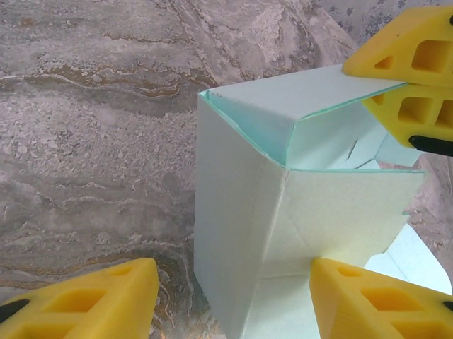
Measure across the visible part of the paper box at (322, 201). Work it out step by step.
Physical size ≈ 7.7 cm
Edges: (196, 201), (410, 201)
Apparent size = 410 − 196 = 214 px
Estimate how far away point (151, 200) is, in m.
0.157
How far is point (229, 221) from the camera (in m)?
0.096
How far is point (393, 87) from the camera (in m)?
0.099
